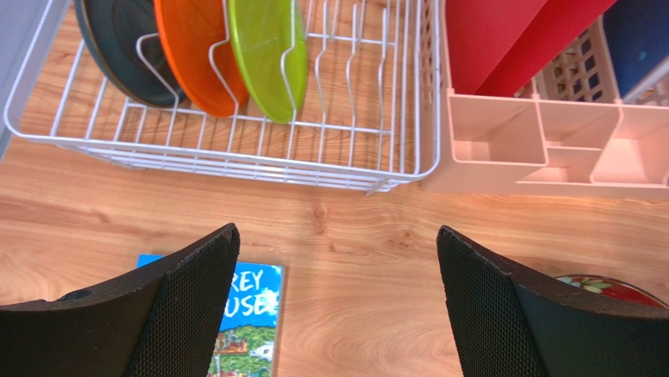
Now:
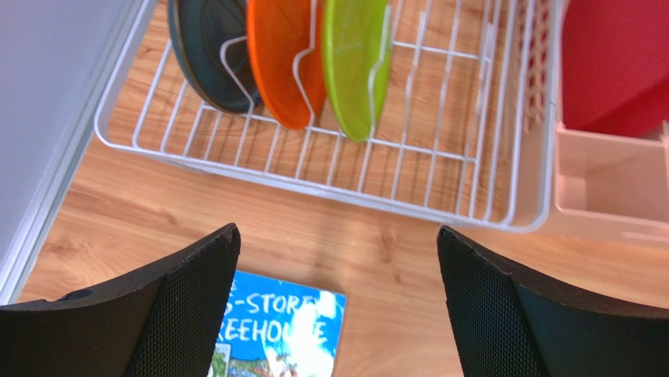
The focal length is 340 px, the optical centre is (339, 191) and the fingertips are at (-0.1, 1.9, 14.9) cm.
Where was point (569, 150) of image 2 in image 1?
[462, 112]
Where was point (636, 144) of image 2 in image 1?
[512, 100]
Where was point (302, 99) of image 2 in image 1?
[224, 88]
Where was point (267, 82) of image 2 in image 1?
[183, 70]
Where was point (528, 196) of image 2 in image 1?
[432, 156]
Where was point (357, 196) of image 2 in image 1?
[284, 173]
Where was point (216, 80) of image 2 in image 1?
[137, 76]
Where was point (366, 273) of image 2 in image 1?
[301, 246]
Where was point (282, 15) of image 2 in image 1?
[196, 10]
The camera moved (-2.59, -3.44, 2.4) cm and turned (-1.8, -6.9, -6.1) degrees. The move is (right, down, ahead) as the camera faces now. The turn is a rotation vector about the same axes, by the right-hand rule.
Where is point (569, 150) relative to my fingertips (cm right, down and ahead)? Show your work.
Match in image 1: (462, 112)
Lens distortion: small
Corrected for the turn = (462, 112) rotated by (1.8, 6.9, 6.1) degrees = (521, 113)
Disparity in x = 521 - 569 = -48 px
Pixels from centre = 521 - 339 = 182 px
Depth = (focal length · move right - pixels from centre · move ahead) / disparity = (340 · (-2.59) - 182 · 2.4) / (-48) = (-880.6 - 436.8) / (-48) = -1317.4 / (-48) = 27.4 cm
Right of the camera ≈ 18.7 cm
Down from the camera ≈ -3.4 cm
From the fingertips = (right, down, depth) - fingertips = (18.7, -3.4, 27.4) - (-0.1, 1.9, 14.9) = (18.8, -5.3, 12.5) cm
Between the fingers? no
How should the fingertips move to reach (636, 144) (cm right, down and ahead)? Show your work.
Match in image 1: (512, 100)
Lens distortion: small
Corrected for the turn = (512, 100) rotated by (1.8, 6.9, 6.1) degrees = (579, 104)
Disparity in x = 579 - 636 = -57 px
Pixels from centre = 579 - 339 = 240 px
Depth = (focal length · move right - pixels from centre · move ahead) / disparity = (340 · (-2.59) - 240 · 2.4) / (-57) = (-880.6 - 576) / (-57) = -1456.6 / (-57) = 25.6 cm
Right of the camera ≈ 22.7 cm
Down from the camera ≈ -3.6 cm
From the fingertips = (right, down, depth) - fingertips = (22.7, -3.6, 25.6) - (-0.1, 1.9, 14.9) = (22.8, -5.5, 10.7) cm
Between the fingers? no
